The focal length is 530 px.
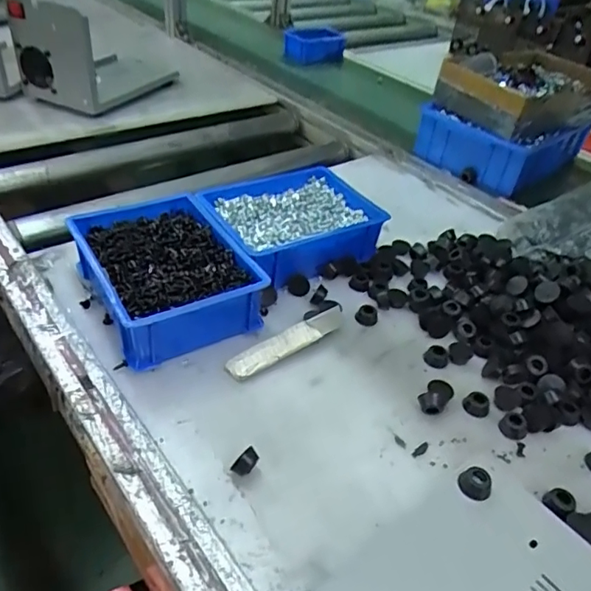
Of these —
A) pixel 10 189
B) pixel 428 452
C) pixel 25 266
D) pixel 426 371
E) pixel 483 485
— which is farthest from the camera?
pixel 10 189

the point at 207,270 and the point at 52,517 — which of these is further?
the point at 52,517

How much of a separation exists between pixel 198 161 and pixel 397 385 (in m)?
0.645

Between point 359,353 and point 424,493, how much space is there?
0.528ft

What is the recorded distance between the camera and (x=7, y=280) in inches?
22.55

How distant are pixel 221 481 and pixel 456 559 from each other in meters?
0.181

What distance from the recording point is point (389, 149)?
0.931m

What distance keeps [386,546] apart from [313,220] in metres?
0.396

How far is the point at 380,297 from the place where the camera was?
1.907 ft

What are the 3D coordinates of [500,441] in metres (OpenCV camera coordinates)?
(0.181, 0.129, 0.464)

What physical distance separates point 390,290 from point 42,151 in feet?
1.937

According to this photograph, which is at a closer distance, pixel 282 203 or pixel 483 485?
pixel 483 485

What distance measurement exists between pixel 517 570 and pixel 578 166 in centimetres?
87.8

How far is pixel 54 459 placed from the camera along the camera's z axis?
134.2 cm

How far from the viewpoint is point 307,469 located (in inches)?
16.73

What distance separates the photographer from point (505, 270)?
1.983 ft

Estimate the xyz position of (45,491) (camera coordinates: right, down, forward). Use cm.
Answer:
(-64.2, 50.2, 134.7)

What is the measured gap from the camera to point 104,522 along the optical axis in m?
1.380

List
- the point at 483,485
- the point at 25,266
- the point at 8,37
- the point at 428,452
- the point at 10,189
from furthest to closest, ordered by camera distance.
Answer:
the point at 8,37 → the point at 10,189 → the point at 25,266 → the point at 428,452 → the point at 483,485

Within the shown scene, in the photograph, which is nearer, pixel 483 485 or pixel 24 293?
pixel 483 485

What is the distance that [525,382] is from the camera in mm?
506

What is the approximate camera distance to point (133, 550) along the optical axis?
41.4 centimetres

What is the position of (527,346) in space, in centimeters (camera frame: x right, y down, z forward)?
(23.3, 5.1, 52.7)
